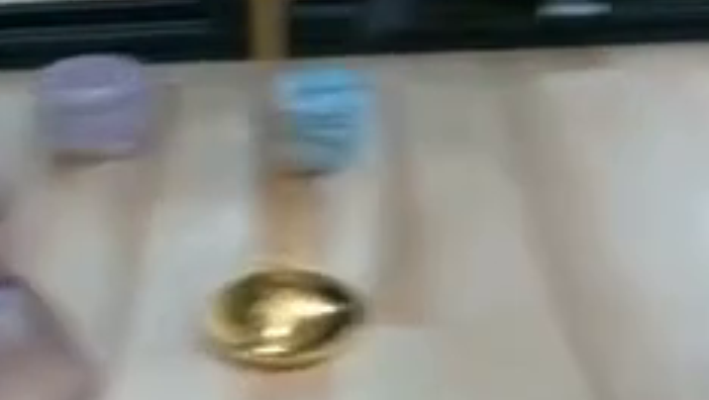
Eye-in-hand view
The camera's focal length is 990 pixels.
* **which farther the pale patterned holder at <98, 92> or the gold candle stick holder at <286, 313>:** the pale patterned holder
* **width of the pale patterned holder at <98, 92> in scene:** 6.3 cm
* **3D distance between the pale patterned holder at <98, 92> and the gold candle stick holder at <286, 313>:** 19.0 cm
